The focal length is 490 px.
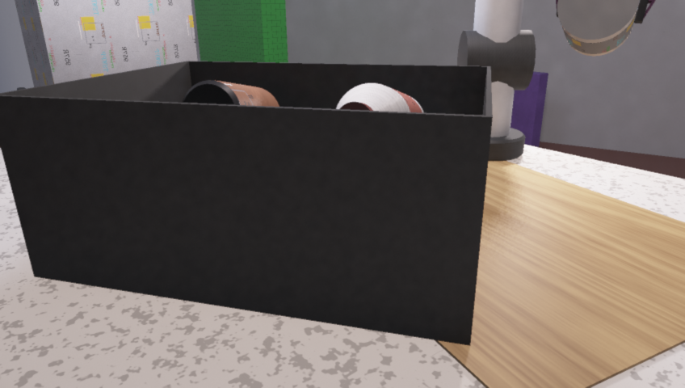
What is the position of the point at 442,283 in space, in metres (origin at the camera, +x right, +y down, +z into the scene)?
(0.071, 0.064, 0.352)

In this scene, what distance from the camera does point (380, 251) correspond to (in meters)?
0.357

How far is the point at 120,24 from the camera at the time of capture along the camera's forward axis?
1.630 meters

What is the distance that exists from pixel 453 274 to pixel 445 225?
0.122 ft

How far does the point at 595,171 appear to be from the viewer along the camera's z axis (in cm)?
75.6

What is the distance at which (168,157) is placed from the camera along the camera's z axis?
0.379m

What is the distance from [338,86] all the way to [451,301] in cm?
35.7

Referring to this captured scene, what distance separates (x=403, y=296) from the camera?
0.364 meters

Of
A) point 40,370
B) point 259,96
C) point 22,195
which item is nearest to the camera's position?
point 40,370

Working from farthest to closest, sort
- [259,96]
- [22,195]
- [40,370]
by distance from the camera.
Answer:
[259,96] → [22,195] → [40,370]

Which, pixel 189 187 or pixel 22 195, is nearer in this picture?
pixel 189 187

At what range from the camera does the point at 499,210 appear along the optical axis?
1.992 ft

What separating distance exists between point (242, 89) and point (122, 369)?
30.9 centimetres

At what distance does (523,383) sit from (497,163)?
51.3cm

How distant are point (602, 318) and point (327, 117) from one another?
0.892 feet

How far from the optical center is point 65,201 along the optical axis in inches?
16.64

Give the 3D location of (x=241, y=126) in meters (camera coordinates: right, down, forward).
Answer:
(-0.073, -0.048, 0.353)

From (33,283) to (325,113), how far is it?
33.3 centimetres

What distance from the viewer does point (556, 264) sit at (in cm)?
47.7

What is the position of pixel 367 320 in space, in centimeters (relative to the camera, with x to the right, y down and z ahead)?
(2.0, 9.8, 38.0)

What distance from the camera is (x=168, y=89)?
634 mm

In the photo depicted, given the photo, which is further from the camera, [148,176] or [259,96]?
[259,96]
